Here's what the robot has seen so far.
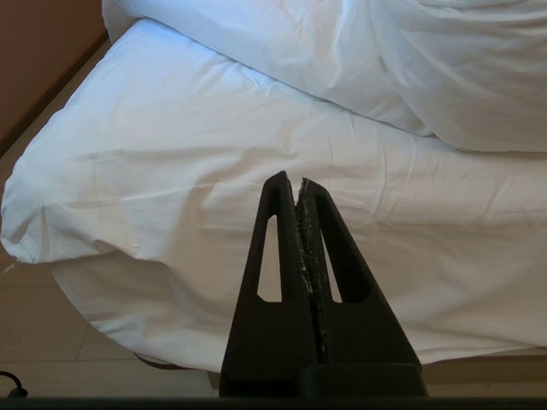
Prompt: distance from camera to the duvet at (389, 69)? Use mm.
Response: around 365 millimetres

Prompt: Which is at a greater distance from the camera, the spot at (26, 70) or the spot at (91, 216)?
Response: the spot at (26, 70)

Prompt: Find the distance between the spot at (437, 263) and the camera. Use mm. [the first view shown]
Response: around 406 millimetres

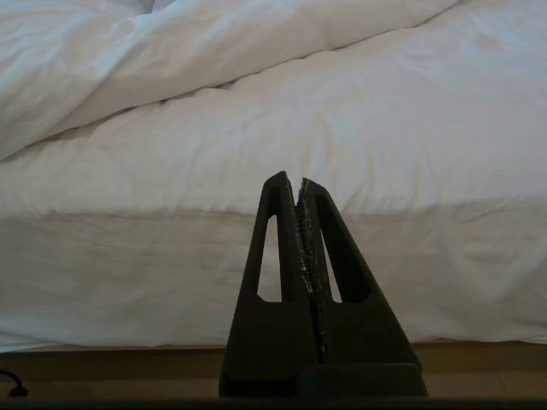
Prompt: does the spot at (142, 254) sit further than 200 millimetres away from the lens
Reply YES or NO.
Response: YES

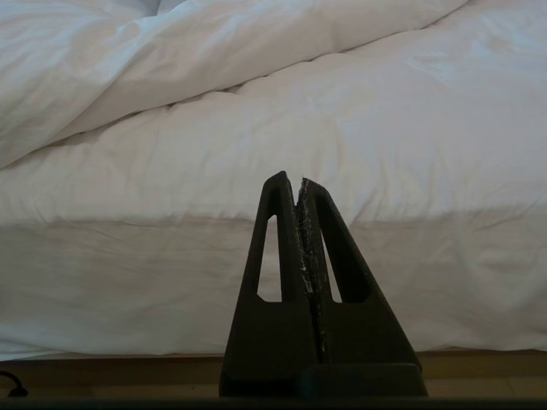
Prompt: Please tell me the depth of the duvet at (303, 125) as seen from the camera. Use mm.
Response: around 411 millimetres

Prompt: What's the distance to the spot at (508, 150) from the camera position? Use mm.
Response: around 390 millimetres

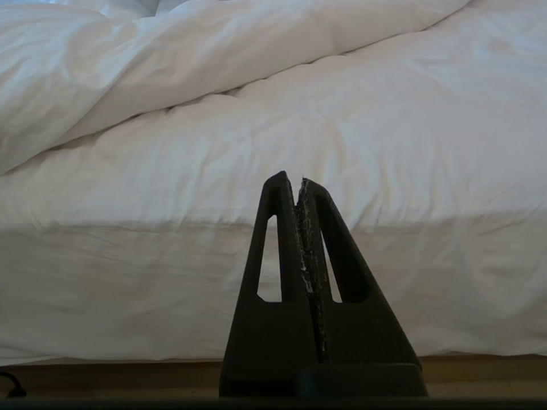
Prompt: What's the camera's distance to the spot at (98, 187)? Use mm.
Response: around 364 millimetres

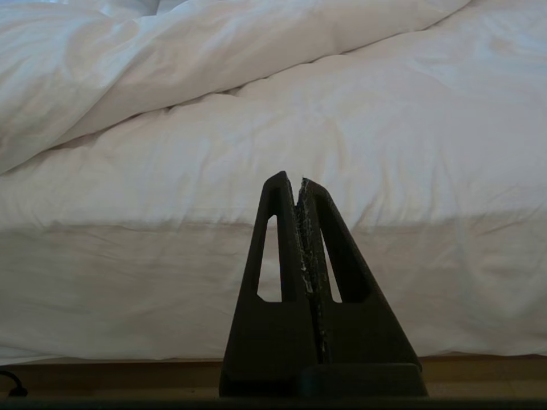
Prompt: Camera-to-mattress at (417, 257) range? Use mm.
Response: around 370 millimetres

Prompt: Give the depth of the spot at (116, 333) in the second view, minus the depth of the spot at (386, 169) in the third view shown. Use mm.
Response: 89 millimetres

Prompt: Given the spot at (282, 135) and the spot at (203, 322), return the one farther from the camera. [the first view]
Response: the spot at (203, 322)

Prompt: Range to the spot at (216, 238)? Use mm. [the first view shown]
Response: around 381 millimetres

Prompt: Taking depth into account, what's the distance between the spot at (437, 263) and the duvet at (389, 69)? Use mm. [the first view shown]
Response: around 213 millimetres

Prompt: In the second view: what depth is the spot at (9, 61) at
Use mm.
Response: around 353 millimetres

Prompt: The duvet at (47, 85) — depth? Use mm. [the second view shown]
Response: around 357 millimetres

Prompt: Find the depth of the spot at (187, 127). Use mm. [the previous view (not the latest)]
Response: around 398 millimetres

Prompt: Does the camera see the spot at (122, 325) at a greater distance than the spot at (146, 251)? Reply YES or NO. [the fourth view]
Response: YES

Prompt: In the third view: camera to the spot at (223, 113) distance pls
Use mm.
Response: around 418 millimetres

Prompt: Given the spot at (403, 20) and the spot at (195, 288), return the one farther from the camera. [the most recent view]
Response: the spot at (403, 20)

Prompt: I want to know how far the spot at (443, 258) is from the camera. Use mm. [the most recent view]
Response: around 373 millimetres

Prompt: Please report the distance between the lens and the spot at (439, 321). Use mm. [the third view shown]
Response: around 423 millimetres

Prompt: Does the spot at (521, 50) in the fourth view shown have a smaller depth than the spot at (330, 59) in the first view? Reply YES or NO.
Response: NO

